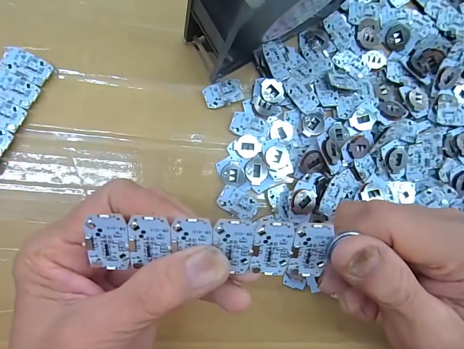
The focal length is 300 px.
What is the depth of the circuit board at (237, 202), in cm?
21.9
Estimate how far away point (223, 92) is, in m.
0.224
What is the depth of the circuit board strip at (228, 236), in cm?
13.3
